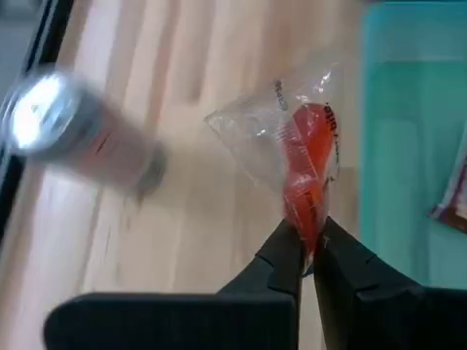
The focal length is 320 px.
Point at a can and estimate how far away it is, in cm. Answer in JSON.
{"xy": [65, 129], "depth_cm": 19.6}
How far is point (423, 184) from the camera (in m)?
0.282
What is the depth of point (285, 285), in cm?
6.1
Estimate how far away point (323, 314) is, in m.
0.085
